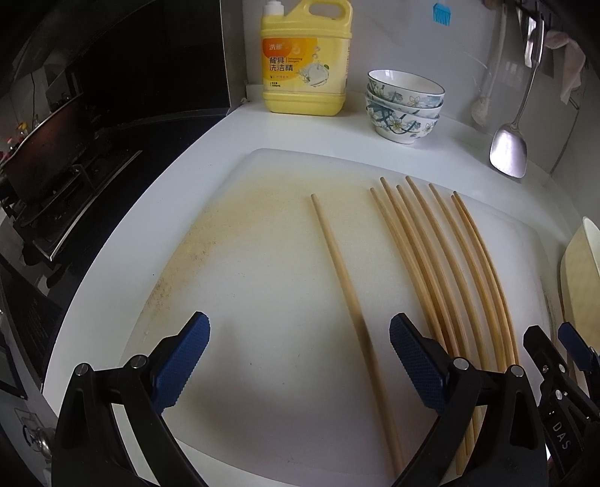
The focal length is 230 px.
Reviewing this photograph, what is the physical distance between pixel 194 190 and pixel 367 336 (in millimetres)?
216

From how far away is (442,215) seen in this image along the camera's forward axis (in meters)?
0.187

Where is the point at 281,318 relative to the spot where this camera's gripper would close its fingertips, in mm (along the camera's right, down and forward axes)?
(-11, 6, 3)

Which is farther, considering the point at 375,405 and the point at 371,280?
the point at 371,280

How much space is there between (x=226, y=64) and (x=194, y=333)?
16.66 inches

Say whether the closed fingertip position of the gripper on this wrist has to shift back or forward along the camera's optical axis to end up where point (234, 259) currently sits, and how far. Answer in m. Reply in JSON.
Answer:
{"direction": "forward", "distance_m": 0.028}

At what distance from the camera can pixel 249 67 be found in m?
0.349

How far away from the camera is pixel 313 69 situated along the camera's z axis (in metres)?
0.271

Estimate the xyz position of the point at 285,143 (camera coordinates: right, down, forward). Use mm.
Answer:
(-19, -143, 281)

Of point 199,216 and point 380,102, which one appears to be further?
point 380,102

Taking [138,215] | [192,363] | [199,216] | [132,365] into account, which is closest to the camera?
[132,365]

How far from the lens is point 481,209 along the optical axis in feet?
0.657

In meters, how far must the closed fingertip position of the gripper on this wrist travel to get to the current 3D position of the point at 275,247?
0.053

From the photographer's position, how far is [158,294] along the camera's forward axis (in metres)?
0.140

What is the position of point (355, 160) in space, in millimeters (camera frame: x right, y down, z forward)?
(67, -109, 258)

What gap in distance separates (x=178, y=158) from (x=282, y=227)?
213 mm

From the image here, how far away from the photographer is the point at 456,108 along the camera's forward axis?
1.006ft

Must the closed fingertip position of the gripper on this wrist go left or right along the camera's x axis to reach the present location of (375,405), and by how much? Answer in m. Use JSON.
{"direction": "right", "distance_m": 0.042}

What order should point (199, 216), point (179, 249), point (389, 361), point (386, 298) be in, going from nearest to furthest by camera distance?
point (389, 361), point (386, 298), point (179, 249), point (199, 216)

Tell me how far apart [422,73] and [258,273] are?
0.441 metres

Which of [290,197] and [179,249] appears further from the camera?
[290,197]

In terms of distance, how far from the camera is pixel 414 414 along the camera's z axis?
3.73 inches

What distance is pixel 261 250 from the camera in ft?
0.533

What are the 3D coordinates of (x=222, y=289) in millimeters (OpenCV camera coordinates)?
(-51, 25, 144)

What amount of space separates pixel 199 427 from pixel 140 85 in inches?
23.56

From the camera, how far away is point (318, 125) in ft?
1.051

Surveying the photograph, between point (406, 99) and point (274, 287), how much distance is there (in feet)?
0.918
